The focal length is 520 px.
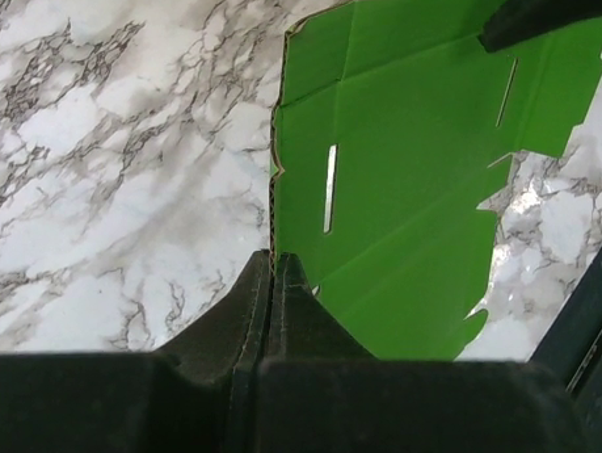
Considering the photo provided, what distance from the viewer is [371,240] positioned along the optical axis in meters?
0.20

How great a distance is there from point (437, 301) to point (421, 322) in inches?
0.59

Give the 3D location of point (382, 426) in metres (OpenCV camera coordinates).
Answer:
(0.005, 0.012, 0.031)

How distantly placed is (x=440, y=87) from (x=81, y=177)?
269 millimetres

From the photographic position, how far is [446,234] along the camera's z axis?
0.835 feet

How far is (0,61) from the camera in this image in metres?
0.38

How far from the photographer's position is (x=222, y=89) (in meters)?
0.38

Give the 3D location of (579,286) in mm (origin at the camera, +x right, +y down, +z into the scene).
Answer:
(199, 43, 368)

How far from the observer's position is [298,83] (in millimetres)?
130

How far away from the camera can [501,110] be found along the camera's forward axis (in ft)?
0.78

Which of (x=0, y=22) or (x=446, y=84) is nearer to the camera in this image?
(x=446, y=84)

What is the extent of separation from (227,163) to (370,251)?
0.19m

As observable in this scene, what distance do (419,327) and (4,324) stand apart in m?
0.26

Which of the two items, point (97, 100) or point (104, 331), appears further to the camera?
point (97, 100)

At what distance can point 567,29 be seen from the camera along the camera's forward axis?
230 millimetres

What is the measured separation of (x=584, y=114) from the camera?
0.25m

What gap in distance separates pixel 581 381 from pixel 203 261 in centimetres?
26.9

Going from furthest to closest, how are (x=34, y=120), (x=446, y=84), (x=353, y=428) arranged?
1. (x=34, y=120)
2. (x=446, y=84)
3. (x=353, y=428)

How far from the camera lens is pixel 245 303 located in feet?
0.33

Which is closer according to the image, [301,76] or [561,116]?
[301,76]

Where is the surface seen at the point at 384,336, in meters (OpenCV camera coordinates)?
(0.040, 0.052, 0.245)

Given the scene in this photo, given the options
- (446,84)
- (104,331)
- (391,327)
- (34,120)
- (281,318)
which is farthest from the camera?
(34,120)

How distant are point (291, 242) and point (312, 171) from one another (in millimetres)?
23
